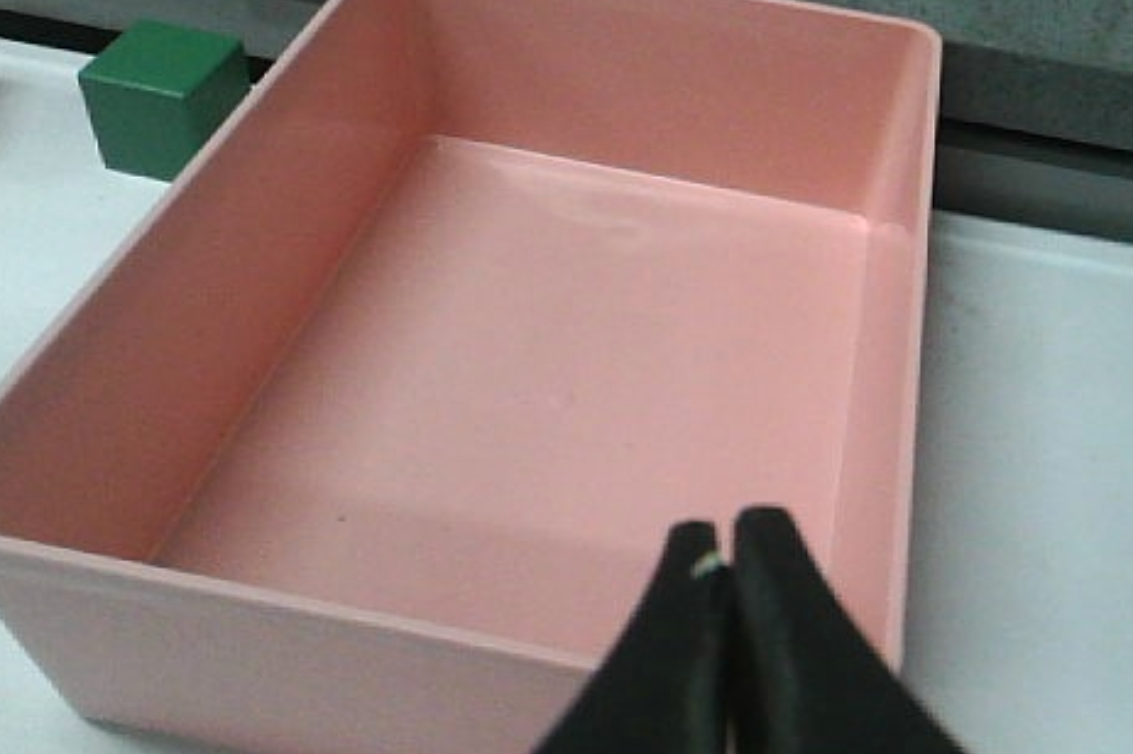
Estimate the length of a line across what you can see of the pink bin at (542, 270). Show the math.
Real size ≈ 24.0 cm
Edges: (82, 298), (912, 449)
Apparent size = √((912 - 82)² + (449 - 298)²) = 844 px
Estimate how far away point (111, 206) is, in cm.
51.5
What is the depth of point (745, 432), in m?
0.463
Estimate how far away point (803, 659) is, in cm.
8.5
